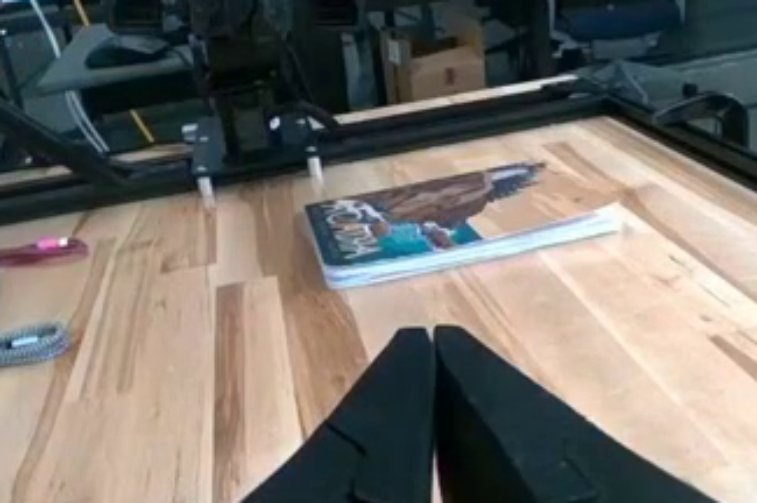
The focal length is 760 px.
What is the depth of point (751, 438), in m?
0.333
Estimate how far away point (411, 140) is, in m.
0.758
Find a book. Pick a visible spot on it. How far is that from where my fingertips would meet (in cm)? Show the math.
Where the fingertips would meet: at (440, 354), depth ≈ 10.9 cm
Book: at (508, 210), depth ≈ 57.4 cm
Ahead = object depth - fingertip depth = 57.4 - 10.9 = 46.5 cm
Right of the fingertips ≈ 9.7 cm
Down from the fingertips ≈ -2.9 cm
Straight-line distance = √(ahead² + right² + down²) = √(46.5² + 9.7² + (-2.9)²) = 47.6 cm
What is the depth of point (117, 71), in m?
1.026
